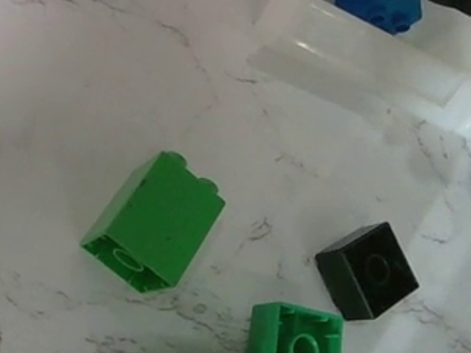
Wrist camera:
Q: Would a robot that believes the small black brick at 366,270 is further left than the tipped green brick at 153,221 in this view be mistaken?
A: Yes.
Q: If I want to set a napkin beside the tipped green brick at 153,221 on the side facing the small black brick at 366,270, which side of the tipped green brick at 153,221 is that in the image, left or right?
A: Right.
